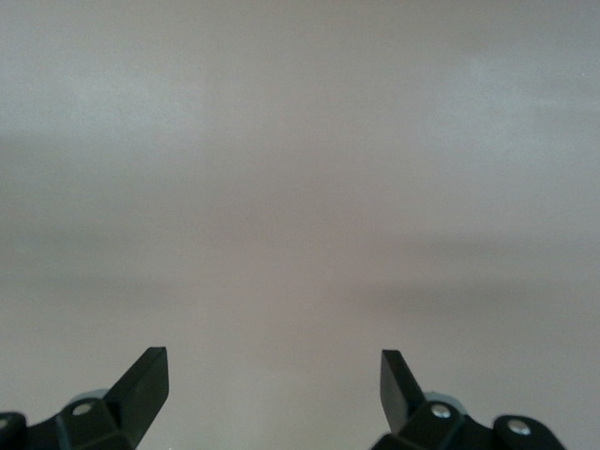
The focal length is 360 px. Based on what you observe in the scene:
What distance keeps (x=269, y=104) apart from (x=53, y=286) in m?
0.422

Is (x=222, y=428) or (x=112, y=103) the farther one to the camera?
(x=222, y=428)

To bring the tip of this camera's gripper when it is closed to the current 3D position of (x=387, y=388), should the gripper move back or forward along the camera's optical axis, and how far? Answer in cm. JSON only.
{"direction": "back", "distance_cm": 2.5}

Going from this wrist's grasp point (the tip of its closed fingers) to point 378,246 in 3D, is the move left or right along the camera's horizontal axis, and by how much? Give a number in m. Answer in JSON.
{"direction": "right", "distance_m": 0.123}

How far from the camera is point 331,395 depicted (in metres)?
0.578

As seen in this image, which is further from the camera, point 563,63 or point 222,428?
point 222,428

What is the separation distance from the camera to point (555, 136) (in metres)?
0.511

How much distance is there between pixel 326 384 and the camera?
575 mm

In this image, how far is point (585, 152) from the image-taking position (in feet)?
1.690

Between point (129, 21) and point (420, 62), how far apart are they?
39.6 cm

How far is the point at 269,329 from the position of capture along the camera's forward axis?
1.831 feet

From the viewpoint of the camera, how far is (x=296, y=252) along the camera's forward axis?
537mm

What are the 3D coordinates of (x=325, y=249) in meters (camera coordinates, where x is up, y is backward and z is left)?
(-0.035, -0.537, -0.034)

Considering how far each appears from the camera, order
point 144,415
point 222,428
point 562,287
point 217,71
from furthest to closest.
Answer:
1. point 222,428
2. point 562,287
3. point 217,71
4. point 144,415

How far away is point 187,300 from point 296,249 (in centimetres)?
18.4

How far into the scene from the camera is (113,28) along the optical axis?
0.483 metres

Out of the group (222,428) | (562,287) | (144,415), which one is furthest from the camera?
(222,428)

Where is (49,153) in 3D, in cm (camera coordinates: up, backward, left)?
(10.4, -51.0, 36.0)

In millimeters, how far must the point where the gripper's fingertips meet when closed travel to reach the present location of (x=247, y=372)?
447

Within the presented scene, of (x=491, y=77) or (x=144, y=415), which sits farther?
(x=491, y=77)

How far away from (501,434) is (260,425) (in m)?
0.574

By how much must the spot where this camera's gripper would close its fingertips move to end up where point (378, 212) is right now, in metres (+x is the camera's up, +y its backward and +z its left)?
(0.080, -0.364, -0.121)

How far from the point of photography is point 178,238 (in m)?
0.533

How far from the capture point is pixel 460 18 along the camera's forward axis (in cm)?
48.3

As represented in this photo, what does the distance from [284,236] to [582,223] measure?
442 mm

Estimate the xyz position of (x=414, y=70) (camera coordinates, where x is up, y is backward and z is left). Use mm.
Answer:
(214, -495, -154)

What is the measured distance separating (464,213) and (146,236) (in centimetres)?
46.7
